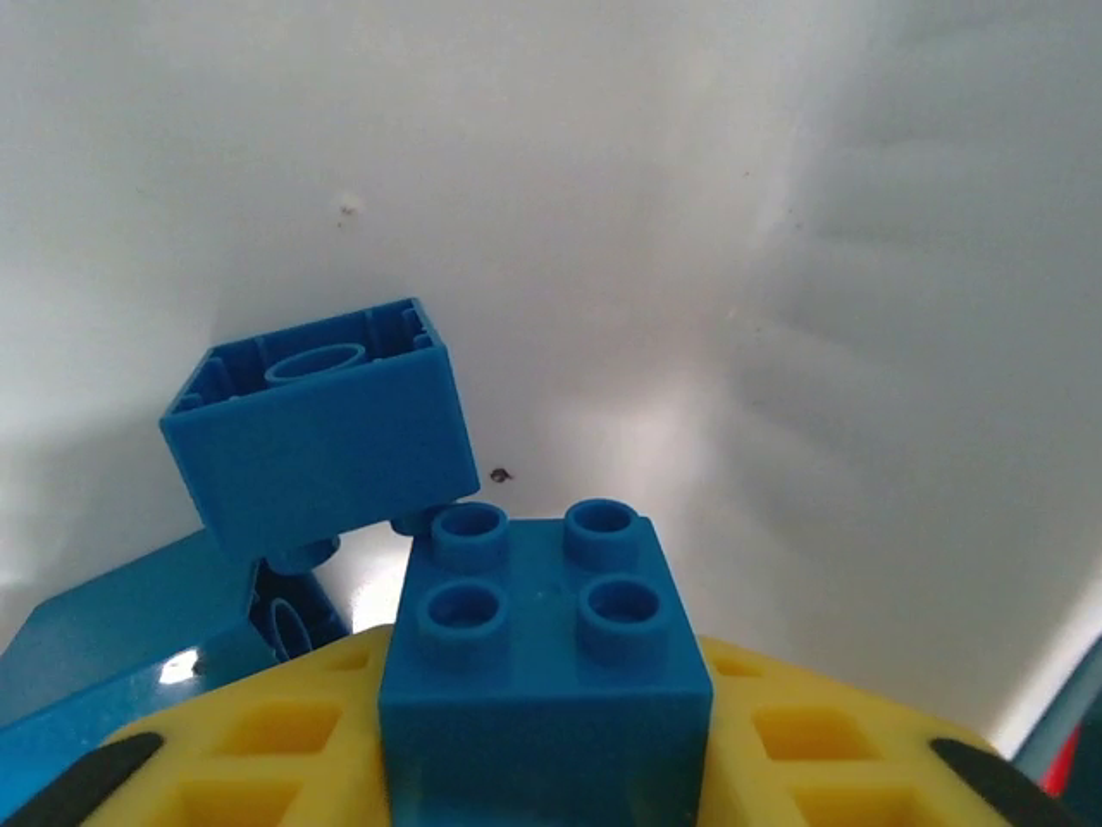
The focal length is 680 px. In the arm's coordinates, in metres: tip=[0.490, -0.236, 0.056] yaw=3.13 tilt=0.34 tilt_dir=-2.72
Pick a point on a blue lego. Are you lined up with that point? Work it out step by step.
Blue lego: pixel (544, 659)
Going straight down, the gripper lands at: (545, 666)
Offset right in the picture ≈ -0.007 m
Offset up in the picture ≈ 0.019 m
Picture right, in the arm's axes = (cos(yaw), sin(yaw)) = (cos(3.13), sin(3.13)) = (-1.000, 0.012)
Picture up, in the arm's axes = (-sin(yaw), cos(yaw)) = (-0.012, -1.000)
Move = offset right × picture right + offset up × picture up = -0.007 × (-1.000, 0.012) + 0.019 × (-0.012, -1.000) = (0.007, -0.019) m
Goal = tip + move = (0.490, -0.236) + (0.007, -0.019) = (0.497, -0.255) m
Distance to move = √(0.007² + (-0.019)²) = 0.02025 m
Lined up (within 0.02 m)? 0.02025 ≥ 0.02, so no
